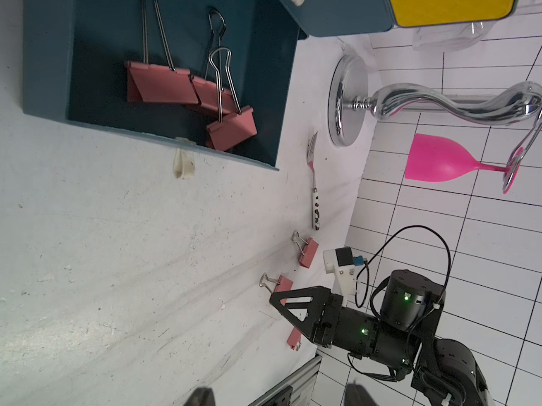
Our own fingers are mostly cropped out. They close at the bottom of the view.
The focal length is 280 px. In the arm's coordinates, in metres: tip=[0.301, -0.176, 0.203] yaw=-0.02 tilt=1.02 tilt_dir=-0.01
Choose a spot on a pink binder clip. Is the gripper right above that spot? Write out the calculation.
Pink binder clip: at (306, 251)
Spot straight below the gripper: (30, 254)
Gap right in the picture ≈ 0.377 m
Gap up in the picture ≈ -0.165 m
Picture right, in the arm's axes = (cos(yaw), sin(yaw)) = (cos(-0.02), sin(-0.02)) = (1.000, -0.020)
Picture up, in the arm's axes = (-sin(yaw), cos(yaw)) = (0.020, 1.000)
Move = gap right × picture right + gap up × picture up = 0.377 × (1.000, -0.020) + (-0.165) × (0.020, 1.000) = (0.374, -0.173) m
Goal = tip + move = (0.301, -0.176) + (0.374, -0.173) = (0.675, -0.349) m
Length of the move = √(0.374² + (-0.173)²) = 0.412 m
Lined up (within 0.02 m)? 0.412 ≥ 0.02, so no
